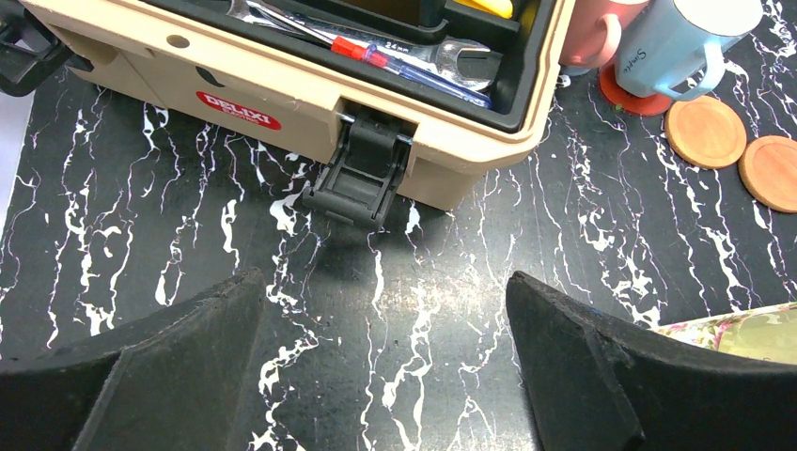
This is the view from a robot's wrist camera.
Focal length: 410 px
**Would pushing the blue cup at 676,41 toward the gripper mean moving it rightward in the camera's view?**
no

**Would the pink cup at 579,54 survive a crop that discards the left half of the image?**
yes

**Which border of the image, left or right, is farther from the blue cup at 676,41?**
left

